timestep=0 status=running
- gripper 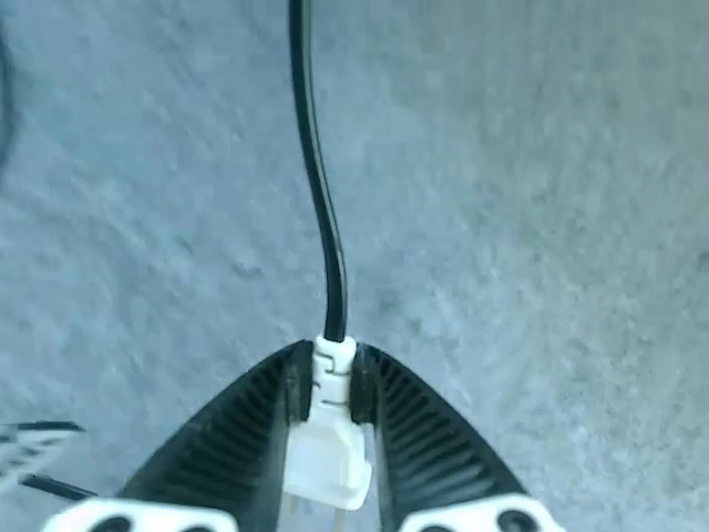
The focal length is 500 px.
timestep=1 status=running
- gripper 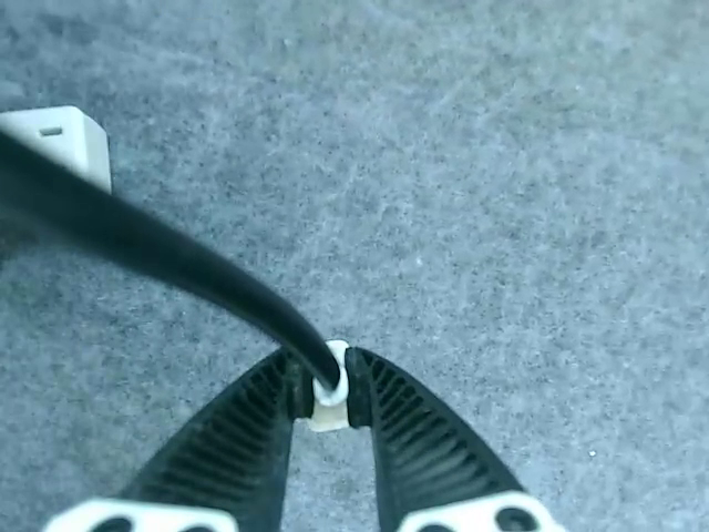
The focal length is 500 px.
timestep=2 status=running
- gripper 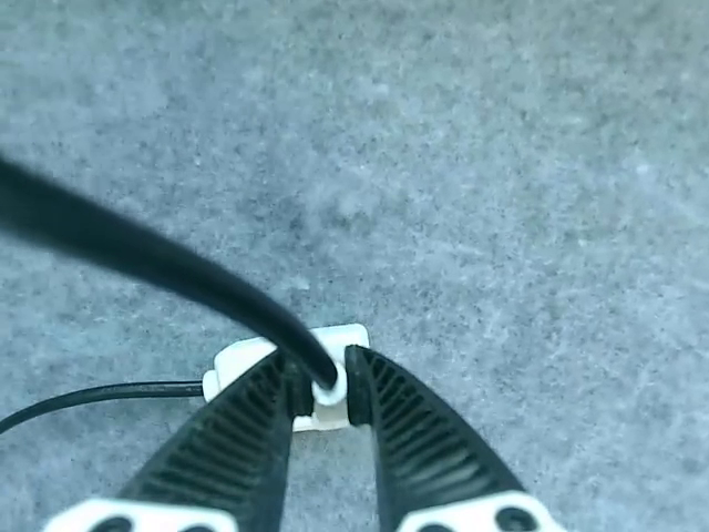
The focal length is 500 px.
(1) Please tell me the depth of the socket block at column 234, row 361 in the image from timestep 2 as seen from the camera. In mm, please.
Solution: 161 mm
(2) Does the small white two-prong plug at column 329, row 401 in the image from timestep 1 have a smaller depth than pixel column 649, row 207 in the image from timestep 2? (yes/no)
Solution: Yes
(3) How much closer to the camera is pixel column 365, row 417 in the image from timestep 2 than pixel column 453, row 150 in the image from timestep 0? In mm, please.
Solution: 112 mm
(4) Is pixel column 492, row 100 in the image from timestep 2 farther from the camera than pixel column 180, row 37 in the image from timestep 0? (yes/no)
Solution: No
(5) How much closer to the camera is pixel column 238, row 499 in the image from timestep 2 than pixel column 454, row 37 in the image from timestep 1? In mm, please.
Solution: 98 mm
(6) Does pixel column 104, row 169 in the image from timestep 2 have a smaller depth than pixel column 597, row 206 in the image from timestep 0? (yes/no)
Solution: Yes
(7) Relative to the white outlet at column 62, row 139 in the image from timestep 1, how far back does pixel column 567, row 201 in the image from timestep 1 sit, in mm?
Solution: 29 mm
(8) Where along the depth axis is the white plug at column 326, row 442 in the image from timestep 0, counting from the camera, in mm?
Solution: 124 mm
